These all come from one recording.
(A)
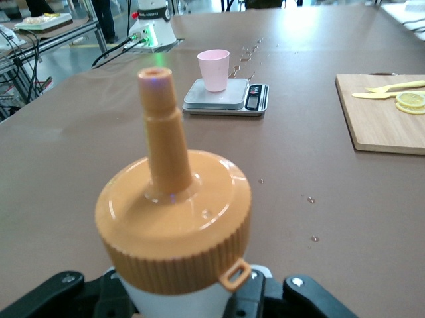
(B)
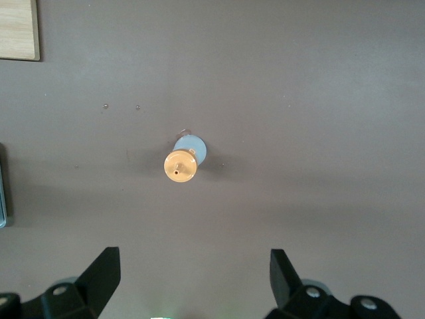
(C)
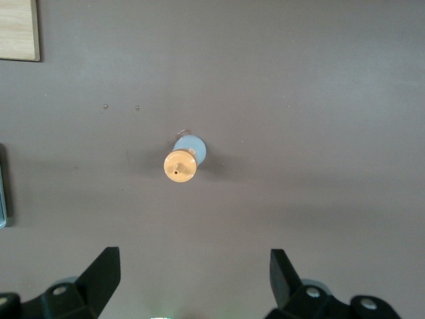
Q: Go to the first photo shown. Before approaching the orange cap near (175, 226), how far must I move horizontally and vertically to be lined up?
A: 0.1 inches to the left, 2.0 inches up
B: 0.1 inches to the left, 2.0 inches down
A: A
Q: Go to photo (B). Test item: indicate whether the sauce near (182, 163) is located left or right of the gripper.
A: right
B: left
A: B
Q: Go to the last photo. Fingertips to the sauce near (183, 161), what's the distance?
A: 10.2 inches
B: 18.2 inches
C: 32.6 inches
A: A
